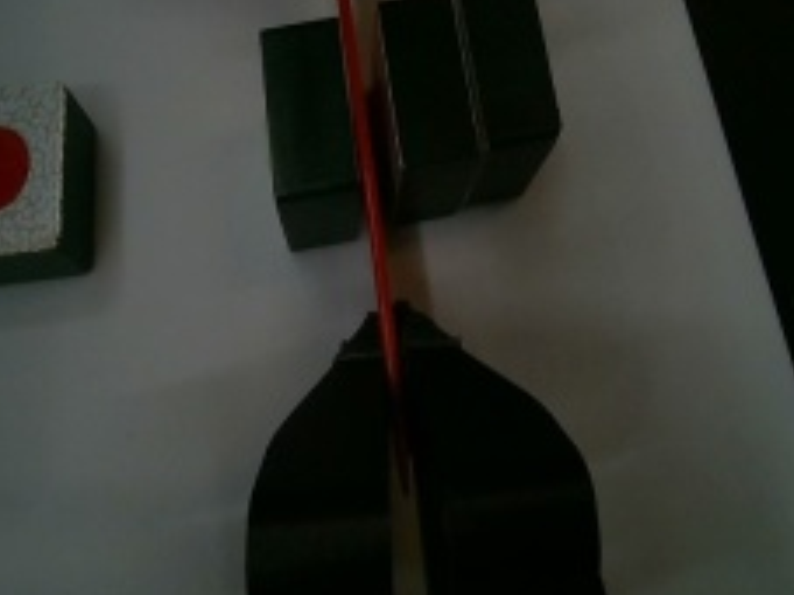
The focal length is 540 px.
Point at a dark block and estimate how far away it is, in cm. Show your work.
Pixel: (309, 134)
Opposite edges: (271, 139), (351, 129)
Size in the image = sqrt((351 - 271)^2 + (139 - 129)^2) = 81 px
Physical size: about 1.8 cm
Depth = focal length * physical size / size in the image = 540 * 1.8 / 81 = 12.0 cm
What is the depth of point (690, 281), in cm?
15.1
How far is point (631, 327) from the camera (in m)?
0.148
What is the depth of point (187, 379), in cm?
14.4
